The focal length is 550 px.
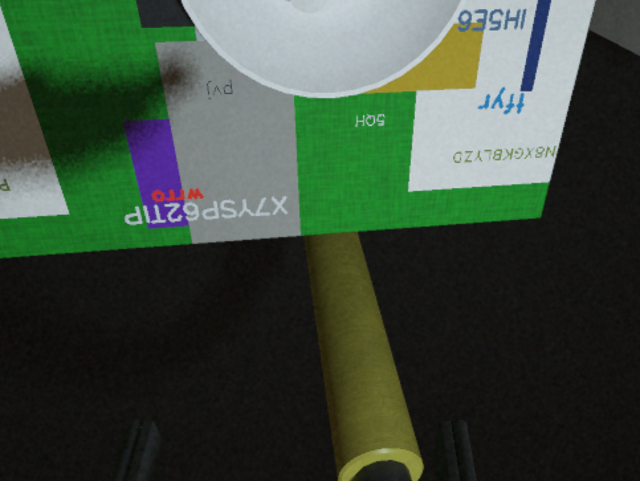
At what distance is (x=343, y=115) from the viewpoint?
0.35m

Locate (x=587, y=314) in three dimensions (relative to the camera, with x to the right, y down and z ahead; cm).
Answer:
(92.7, 25.6, 186.8)

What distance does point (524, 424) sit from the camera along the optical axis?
2203mm

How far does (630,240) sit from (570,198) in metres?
0.30

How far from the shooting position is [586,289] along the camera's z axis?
1.80 m

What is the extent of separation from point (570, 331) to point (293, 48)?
188.3 cm

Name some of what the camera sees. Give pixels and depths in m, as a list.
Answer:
- bowl [365,13]: 0.314 m

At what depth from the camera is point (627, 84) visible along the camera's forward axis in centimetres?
138.4

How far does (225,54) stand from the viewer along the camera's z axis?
29.4 centimetres

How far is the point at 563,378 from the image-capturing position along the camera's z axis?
205.8 centimetres

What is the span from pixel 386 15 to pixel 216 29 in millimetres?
97

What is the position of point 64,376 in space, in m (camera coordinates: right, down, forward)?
(-0.810, 0.432, 1.772)

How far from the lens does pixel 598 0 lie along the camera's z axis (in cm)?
87.6

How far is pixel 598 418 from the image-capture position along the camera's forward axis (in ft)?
7.33
